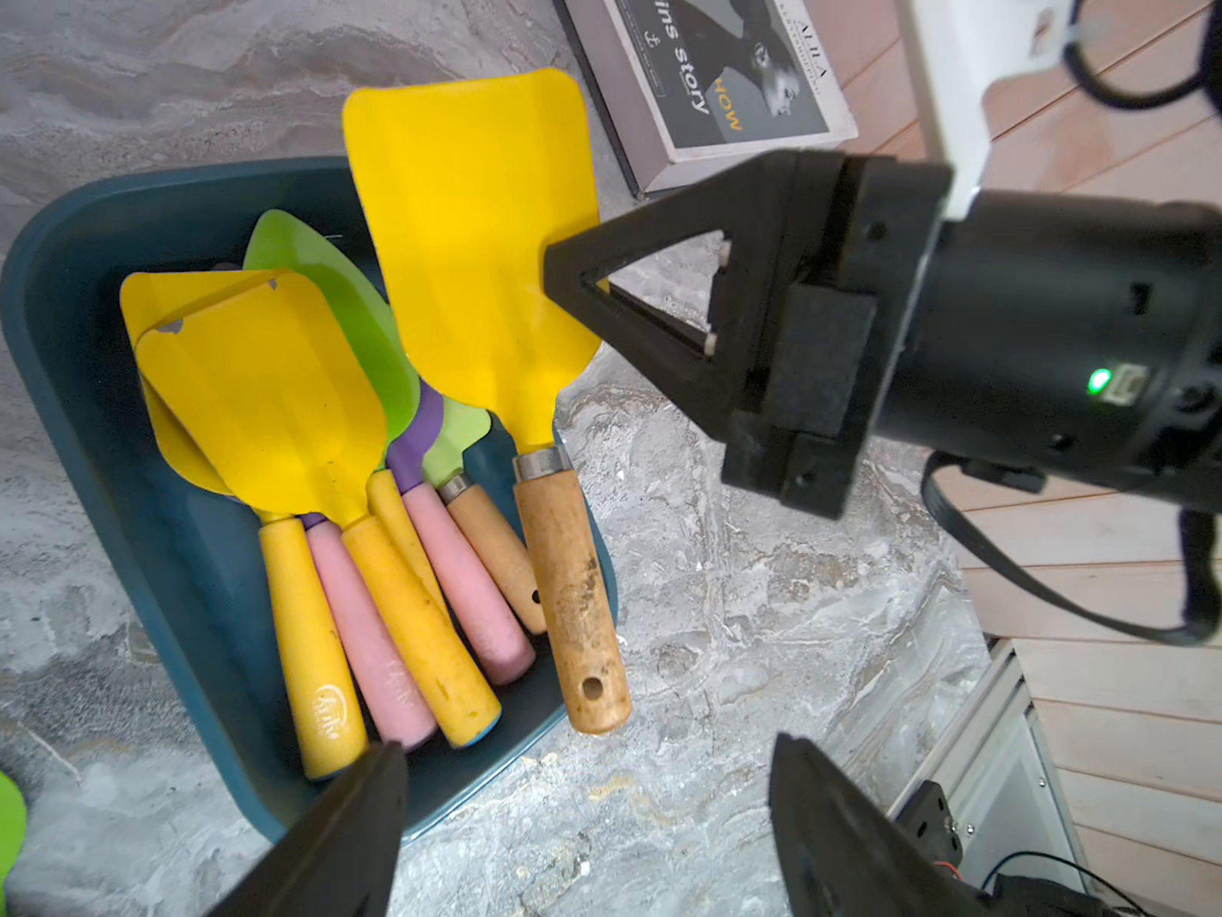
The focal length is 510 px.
Does the wooden handle at column 552, row 504 measure less than 50 mm from side to side?
Yes
Let me know the depth of the dark teal plastic storage box. A rough figure will do. Tell me briefly.
Looks like 193 mm.
Find the distance between the yellow shovel at column 471, row 157 and the camera. A rough figure will do. Tell me briefly.
Close to 140 mm.
